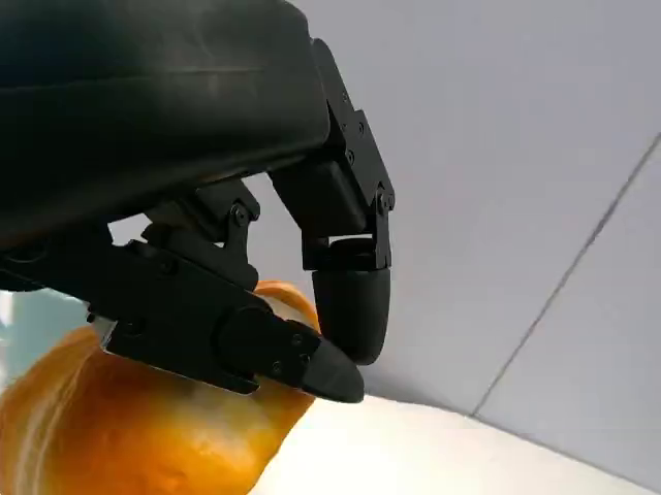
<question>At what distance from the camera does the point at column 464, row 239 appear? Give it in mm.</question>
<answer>368 mm</answer>
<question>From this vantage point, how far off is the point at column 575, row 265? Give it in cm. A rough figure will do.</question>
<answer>36 cm</answer>
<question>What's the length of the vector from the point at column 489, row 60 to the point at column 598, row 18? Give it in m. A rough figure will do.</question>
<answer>0.08 m</answer>
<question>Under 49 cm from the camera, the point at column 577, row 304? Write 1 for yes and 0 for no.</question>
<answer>1</answer>
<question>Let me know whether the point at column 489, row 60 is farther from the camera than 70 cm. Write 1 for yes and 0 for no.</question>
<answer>0</answer>
